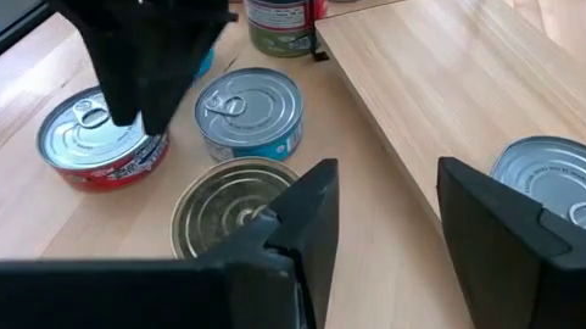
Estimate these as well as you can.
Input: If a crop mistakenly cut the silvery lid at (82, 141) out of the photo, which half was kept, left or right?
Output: right
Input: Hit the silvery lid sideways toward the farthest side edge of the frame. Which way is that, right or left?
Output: right
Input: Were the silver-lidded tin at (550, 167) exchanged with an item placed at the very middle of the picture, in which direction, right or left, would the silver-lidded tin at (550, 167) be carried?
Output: left
